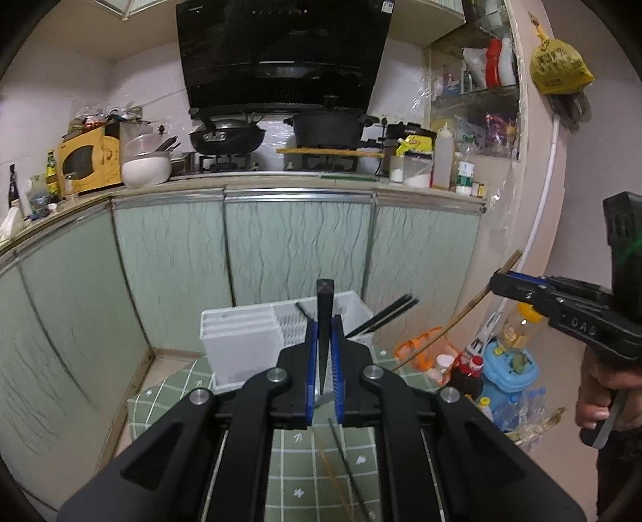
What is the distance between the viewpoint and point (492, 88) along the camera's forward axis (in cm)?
58.8

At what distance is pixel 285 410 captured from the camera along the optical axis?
0.06 m

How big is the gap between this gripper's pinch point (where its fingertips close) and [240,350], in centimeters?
21.5

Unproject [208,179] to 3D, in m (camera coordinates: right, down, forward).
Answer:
(-0.345, -0.270, 0.667)

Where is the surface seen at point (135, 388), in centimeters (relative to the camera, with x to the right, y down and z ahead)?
(-78.0, 50.5, 71.9)

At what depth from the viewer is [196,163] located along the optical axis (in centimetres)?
99.6

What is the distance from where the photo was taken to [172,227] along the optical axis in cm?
68.3

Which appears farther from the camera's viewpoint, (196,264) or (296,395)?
(196,264)

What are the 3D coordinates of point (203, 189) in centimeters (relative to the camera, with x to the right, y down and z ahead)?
(-35.1, -23.2, 65.1)

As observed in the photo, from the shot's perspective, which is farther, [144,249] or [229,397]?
[144,249]

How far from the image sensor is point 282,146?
113.7 cm

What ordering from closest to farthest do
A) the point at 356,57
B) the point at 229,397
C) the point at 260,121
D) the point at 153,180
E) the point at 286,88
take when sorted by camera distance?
1. the point at 229,397
2. the point at 153,180
3. the point at 356,57
4. the point at 286,88
5. the point at 260,121

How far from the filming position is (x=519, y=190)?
559mm

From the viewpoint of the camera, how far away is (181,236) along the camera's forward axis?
27.54 inches

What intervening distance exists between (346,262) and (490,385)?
2.351 ft

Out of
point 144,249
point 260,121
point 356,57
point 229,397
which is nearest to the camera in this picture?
point 229,397

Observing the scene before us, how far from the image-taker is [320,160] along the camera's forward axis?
0.96 metres

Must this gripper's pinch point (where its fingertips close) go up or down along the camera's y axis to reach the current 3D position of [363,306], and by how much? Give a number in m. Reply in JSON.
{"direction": "down", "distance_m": 0.026}

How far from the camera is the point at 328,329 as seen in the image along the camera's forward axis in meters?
0.11

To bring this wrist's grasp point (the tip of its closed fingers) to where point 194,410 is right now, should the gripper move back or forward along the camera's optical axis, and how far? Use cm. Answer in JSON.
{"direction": "back", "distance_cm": 7.7}

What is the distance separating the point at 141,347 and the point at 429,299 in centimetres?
122.3

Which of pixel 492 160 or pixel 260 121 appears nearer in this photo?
pixel 492 160

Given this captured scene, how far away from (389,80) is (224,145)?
936 mm

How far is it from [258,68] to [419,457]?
123.2cm

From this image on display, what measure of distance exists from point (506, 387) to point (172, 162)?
1500mm

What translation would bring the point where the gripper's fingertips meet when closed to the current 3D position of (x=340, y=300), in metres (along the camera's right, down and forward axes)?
(0.032, 0.019, 0.271)

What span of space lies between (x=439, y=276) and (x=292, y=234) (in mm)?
555
